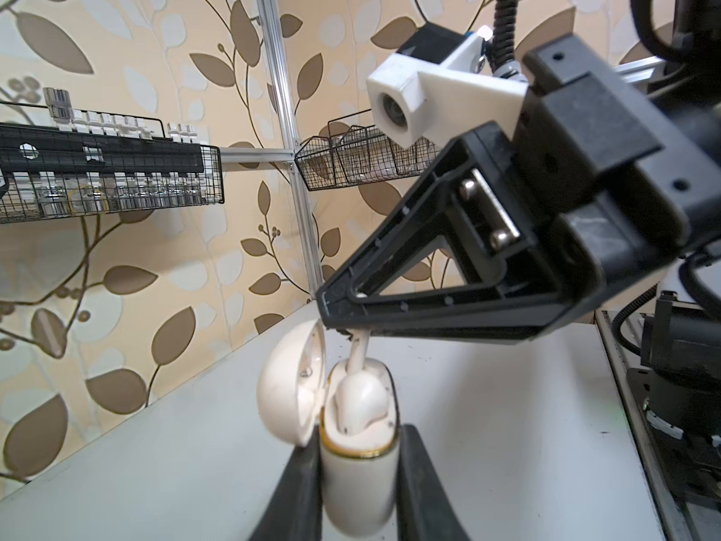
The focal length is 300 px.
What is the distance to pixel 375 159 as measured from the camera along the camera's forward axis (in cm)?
72.8

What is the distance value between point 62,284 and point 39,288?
0.026 meters

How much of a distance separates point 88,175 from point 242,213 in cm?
38.6

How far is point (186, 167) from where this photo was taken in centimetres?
47.1

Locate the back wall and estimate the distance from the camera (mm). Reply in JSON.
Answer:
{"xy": [68, 290], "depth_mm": 478}

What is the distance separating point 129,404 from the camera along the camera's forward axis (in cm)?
54.9

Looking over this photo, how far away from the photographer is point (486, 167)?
0.103 metres

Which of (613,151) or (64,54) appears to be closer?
(613,151)

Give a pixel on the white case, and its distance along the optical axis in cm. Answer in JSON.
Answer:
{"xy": [357, 478], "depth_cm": 7.3}

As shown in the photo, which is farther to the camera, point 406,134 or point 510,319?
point 406,134

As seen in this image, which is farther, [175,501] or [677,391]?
[175,501]

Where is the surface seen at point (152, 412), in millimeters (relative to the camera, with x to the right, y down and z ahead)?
(-364, 232, 529)

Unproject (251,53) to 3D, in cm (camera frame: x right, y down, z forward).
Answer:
(-28.3, -52.4, 78.0)

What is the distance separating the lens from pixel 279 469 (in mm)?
379

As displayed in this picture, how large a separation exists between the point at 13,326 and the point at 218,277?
1.058 ft

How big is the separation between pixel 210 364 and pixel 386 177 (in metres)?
0.553

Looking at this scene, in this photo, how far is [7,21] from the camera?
1.385 feet

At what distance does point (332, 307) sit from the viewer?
0.114 metres

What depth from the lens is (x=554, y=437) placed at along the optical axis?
1.191 feet
